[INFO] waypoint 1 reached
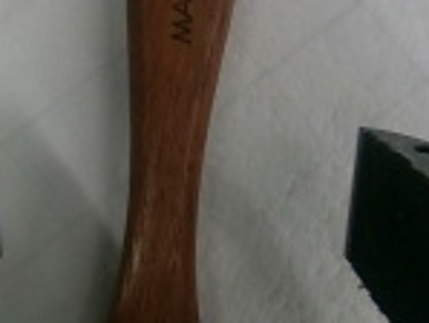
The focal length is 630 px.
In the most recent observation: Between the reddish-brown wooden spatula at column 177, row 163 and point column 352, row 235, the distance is 0.030 metres.
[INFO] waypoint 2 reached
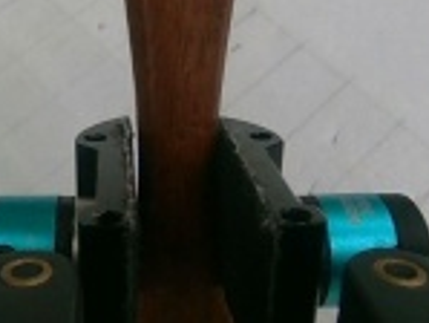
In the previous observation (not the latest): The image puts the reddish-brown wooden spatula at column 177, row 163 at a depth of 0.108 metres.
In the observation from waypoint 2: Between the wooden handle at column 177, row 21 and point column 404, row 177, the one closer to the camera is the wooden handle at column 177, row 21.
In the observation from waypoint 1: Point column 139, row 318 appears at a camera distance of 0.103 metres.
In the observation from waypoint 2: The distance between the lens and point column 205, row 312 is 0.095 metres.
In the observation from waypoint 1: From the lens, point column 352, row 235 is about 0.101 metres away.
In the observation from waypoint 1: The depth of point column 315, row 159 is 0.122 metres.
